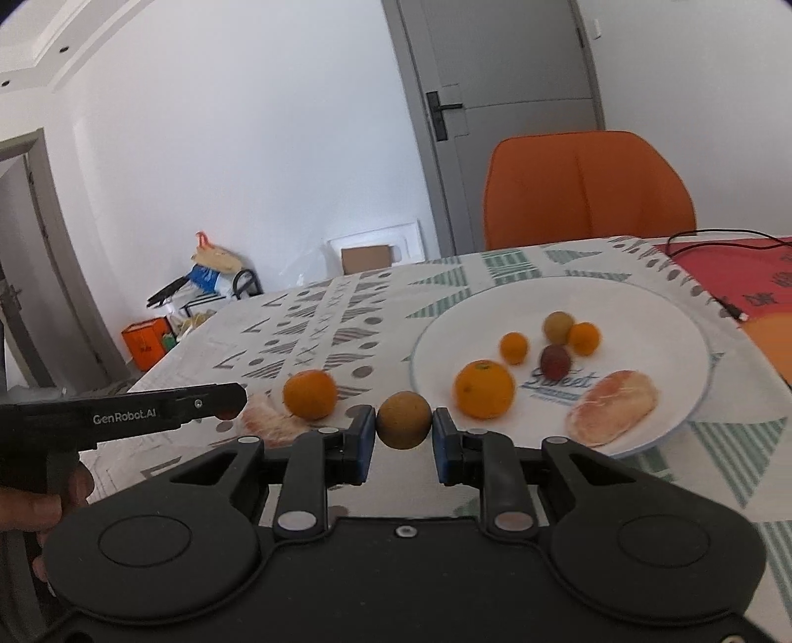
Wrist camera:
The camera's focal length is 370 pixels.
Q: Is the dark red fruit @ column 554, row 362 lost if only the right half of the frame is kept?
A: No.
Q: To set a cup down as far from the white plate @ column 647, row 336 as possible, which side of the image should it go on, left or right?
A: Left.
